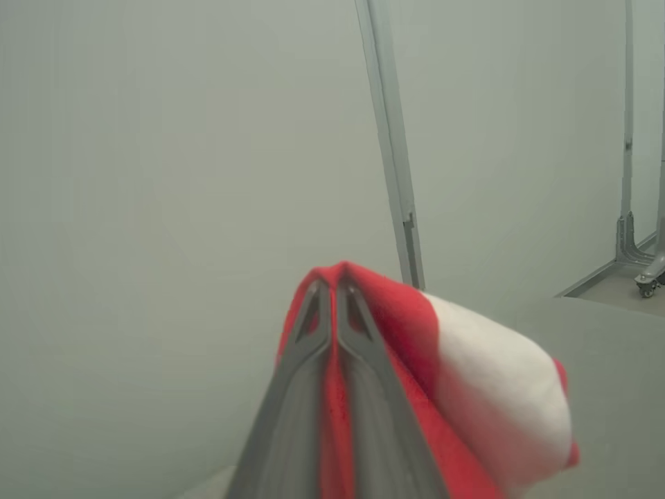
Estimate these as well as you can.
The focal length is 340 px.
### Quick check: how far is the red garment @ <485, 389> from the spot at <443, 120> in millimetres? Roughly is fine.
Approximately 755 mm.

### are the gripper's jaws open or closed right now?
closed, pinching something

### Let me know whether the red garment @ <485, 389> is farther from the camera than 200 mm. Reply YES or NO.
NO.

### The spot at <650, 56> farther than the spot at <161, 281> by in millimetres? Roughly is fine.
Approximately 454 mm.

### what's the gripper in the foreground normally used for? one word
grasping

### Tell me if the spot at <213, 95> is farther away than the spot at <443, 120>. Reply YES or NO.
NO.

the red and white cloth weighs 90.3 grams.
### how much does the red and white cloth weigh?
90.3 grams

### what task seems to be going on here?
picking up or handling fabric

